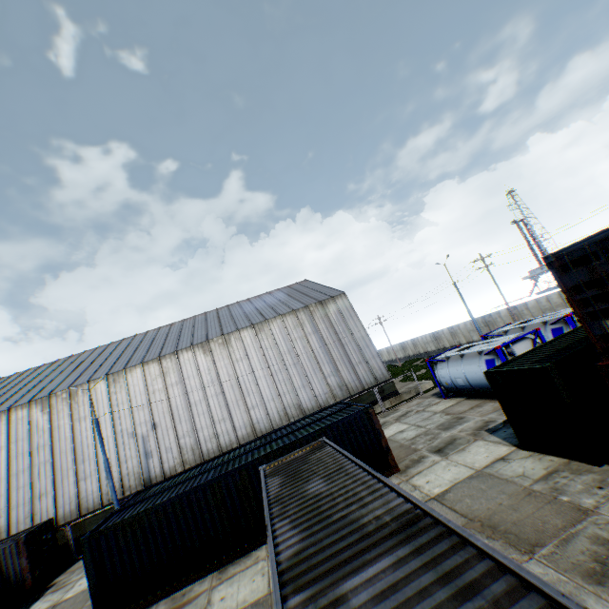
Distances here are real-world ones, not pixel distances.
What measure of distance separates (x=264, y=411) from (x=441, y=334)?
1275 inches

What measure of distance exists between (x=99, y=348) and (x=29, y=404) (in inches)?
472

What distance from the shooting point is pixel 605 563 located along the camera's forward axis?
593cm

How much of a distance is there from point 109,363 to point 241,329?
510 inches

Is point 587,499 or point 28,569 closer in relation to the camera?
point 587,499

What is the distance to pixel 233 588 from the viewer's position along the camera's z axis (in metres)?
9.84

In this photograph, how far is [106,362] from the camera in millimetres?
29969

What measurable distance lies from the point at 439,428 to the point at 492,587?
15.1 m

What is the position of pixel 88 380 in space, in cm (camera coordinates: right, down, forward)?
(-1835, 641, 2581)

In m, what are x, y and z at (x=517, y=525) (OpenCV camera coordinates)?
(5.40, 5.62, 7.74)

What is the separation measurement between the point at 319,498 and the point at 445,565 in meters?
3.62

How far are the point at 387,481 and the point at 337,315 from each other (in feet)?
81.3

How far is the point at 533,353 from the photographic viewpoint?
1183cm

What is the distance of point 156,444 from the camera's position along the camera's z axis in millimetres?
23828

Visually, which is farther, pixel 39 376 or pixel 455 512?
pixel 39 376

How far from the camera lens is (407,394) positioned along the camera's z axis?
2688 centimetres

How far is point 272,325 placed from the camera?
96.6 feet

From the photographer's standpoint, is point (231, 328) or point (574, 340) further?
point (231, 328)

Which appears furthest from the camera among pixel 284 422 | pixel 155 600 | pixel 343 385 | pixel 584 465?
pixel 343 385

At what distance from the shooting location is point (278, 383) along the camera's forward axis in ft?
88.3

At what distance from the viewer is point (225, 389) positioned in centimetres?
2631

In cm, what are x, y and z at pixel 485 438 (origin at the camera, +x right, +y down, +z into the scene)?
(788, 581, 1323)

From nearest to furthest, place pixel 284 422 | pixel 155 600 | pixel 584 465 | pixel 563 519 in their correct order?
pixel 563 519 < pixel 584 465 < pixel 155 600 < pixel 284 422
